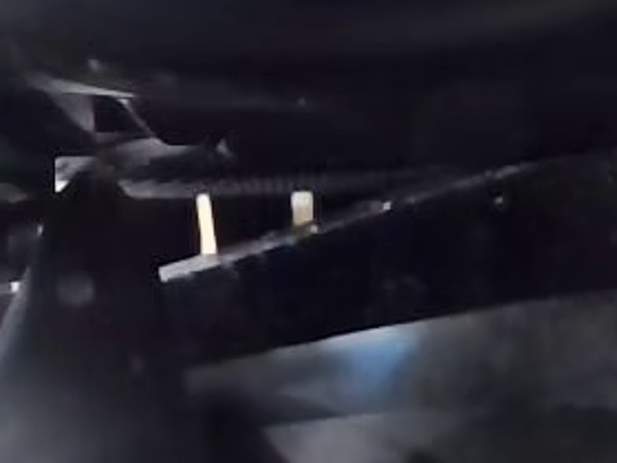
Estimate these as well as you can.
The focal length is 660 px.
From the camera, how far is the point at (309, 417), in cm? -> 10.2 centimeters
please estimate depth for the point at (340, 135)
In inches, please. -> 2.2 inches
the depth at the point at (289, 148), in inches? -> 2.3 inches
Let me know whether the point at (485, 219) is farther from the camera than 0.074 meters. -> yes
